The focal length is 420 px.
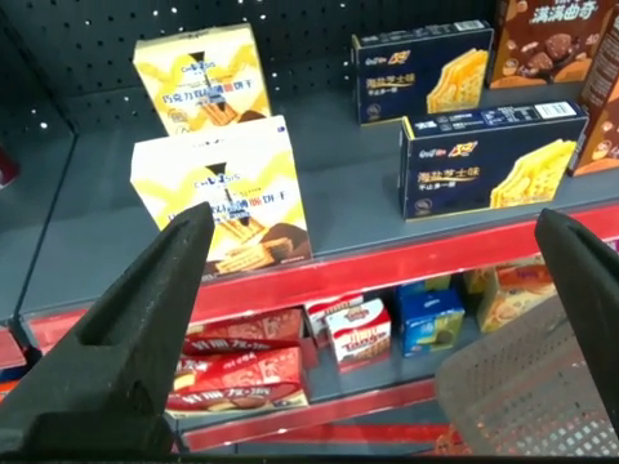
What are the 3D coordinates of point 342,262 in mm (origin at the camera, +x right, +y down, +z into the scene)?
(33, 29, 410)

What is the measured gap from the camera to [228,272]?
1.293ft

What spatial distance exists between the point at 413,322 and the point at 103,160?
0.498m

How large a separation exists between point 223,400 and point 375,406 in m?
0.261

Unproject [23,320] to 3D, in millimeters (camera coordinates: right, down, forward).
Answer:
(-265, 83, 418)

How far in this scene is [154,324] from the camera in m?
0.088

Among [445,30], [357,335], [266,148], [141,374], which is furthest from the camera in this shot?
[357,335]

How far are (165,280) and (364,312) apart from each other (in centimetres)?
60.0

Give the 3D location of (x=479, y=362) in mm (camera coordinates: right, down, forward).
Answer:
(160, 124, 386)

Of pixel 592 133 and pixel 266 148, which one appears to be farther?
pixel 592 133

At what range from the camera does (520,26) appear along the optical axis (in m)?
0.493

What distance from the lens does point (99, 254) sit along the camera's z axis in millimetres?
451

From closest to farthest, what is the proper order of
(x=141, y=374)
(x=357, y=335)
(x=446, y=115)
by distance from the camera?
(x=141, y=374) → (x=446, y=115) → (x=357, y=335)

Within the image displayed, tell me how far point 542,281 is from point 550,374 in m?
0.241

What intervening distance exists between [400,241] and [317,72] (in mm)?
280

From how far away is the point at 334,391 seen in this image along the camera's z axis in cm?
72.7

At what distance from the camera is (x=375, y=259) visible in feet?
1.354

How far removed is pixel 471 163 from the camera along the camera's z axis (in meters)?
0.371

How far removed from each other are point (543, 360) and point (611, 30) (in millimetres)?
335

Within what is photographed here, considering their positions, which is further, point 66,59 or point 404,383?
point 404,383

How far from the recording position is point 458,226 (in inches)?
16.29

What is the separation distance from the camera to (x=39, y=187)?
52.9 cm

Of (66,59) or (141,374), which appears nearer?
(141,374)
